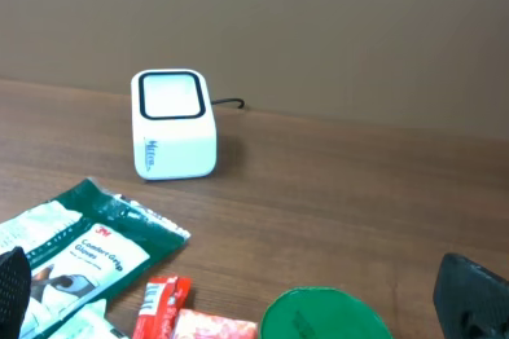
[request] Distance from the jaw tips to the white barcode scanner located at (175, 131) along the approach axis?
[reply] 32.7 cm
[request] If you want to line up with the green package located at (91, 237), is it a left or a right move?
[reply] left
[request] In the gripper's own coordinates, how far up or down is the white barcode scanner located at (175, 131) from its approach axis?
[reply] down by 12.5 cm
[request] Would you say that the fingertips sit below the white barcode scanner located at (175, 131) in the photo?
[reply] yes
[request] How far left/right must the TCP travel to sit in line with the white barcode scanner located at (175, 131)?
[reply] left by 6.3 cm
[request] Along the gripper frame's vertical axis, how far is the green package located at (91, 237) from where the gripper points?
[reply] down by 16.8 cm
